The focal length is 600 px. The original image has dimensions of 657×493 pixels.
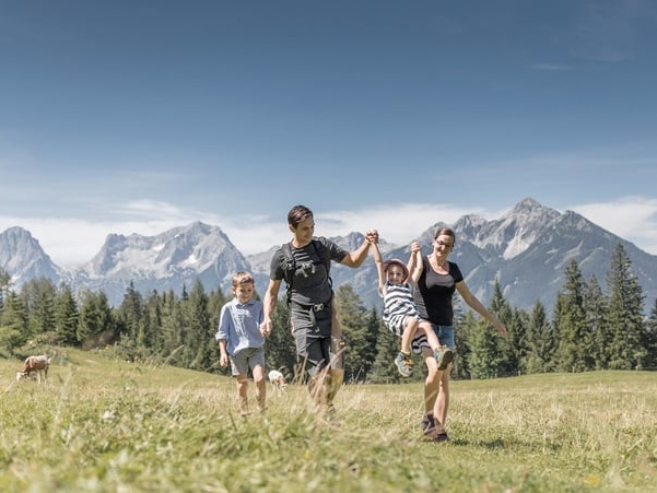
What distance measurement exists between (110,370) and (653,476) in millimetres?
41712

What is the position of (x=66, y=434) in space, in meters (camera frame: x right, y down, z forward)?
(-2.05, 1.47, 4.67)

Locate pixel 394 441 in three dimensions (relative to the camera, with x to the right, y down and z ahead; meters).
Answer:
(0.58, 1.74, 5.33)

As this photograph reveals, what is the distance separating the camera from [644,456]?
735 centimetres

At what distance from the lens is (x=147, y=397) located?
6206mm

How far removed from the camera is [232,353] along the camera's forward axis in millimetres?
9508

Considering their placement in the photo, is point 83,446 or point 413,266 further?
point 413,266

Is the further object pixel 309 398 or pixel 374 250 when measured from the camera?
pixel 374 250

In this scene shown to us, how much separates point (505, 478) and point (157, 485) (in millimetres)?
2902

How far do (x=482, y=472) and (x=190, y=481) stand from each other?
266 centimetres

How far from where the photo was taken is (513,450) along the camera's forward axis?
25.3ft

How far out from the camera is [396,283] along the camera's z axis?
8465 mm

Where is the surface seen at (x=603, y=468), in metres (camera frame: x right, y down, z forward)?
(3.17, 2.56, 6.90)

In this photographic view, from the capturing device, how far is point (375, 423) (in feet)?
28.5

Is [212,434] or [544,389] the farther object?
[544,389]

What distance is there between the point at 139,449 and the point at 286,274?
13.1 ft

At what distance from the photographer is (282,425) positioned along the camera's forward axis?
5.11 metres

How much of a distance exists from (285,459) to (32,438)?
2.06 meters

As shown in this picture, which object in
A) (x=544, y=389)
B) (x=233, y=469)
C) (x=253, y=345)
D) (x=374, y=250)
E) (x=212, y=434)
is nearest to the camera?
(x=233, y=469)

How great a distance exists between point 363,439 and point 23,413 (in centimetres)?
398

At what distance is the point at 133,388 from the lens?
19.8ft

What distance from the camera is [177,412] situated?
5.72 m

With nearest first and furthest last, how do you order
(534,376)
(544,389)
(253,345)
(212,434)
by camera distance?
(212,434)
(253,345)
(544,389)
(534,376)
